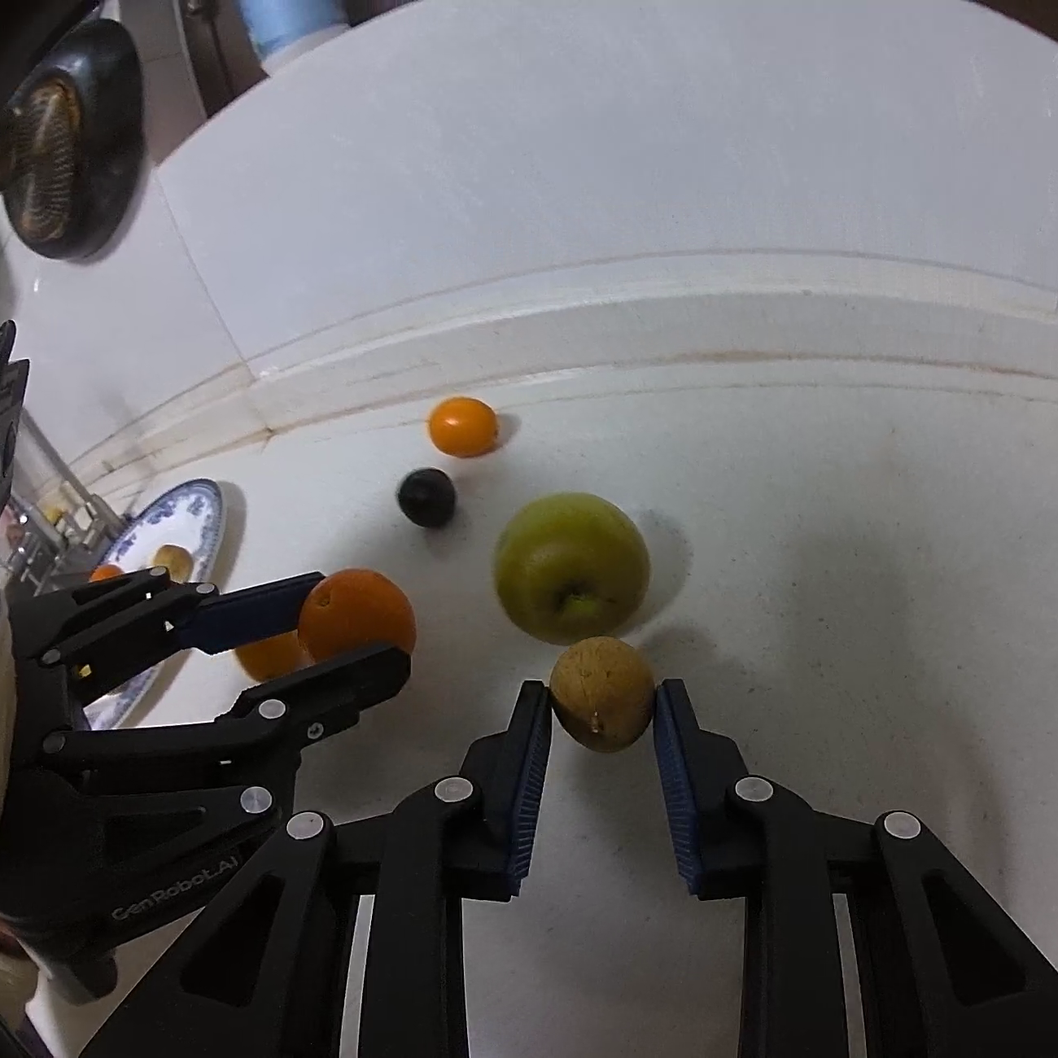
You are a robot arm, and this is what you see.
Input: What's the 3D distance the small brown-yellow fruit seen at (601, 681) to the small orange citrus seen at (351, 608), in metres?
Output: 0.079 metres.
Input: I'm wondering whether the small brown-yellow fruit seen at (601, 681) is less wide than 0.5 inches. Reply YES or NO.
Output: NO.
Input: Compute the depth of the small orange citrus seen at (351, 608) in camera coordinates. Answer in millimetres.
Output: 134 millimetres.
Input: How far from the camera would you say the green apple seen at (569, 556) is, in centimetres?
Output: 13.9 centimetres.
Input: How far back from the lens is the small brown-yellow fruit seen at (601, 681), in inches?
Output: 4.2 inches.
